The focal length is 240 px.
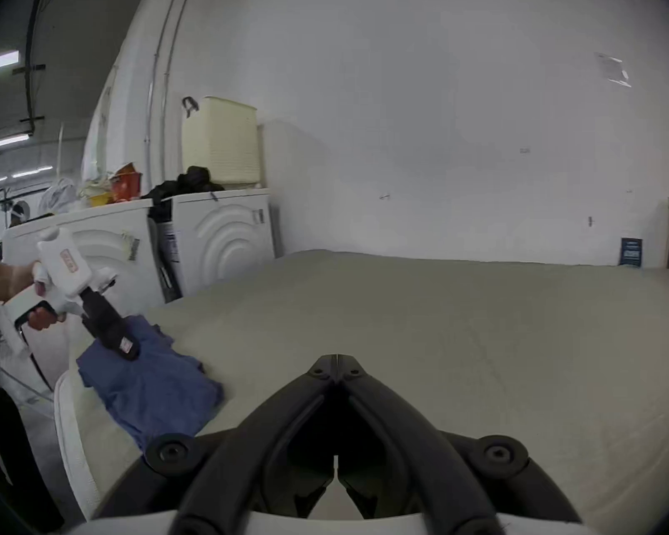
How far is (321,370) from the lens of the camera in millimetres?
96

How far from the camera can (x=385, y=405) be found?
71 mm

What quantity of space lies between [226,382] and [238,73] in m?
1.831

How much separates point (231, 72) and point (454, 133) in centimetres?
157.5

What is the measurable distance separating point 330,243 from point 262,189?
0.456 m

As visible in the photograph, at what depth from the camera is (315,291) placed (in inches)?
26.93

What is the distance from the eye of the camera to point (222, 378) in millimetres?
331

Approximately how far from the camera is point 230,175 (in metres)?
1.055

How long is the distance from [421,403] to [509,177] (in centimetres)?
95.4

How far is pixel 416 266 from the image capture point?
2.838 ft

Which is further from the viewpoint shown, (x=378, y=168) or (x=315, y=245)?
(x=315, y=245)

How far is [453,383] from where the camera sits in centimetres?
28.5

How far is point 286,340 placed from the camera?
0.440m

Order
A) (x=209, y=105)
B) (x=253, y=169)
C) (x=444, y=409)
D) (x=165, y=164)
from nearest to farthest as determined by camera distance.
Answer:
(x=444, y=409) < (x=209, y=105) < (x=253, y=169) < (x=165, y=164)

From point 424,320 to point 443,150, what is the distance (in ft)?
2.539

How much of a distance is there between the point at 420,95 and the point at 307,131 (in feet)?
1.992

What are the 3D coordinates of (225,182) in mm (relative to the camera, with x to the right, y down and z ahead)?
(-537, -405, 1031)

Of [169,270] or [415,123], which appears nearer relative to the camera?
[169,270]

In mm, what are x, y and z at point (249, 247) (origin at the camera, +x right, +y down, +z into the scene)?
(-412, -92, 1103)

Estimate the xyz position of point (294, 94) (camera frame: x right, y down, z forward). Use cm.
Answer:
(-23.3, -96.2, 108.2)

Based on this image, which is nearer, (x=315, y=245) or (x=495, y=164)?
(x=495, y=164)

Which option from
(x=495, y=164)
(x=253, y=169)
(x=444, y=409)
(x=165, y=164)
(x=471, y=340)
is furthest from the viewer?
(x=165, y=164)

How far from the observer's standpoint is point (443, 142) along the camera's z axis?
846 mm
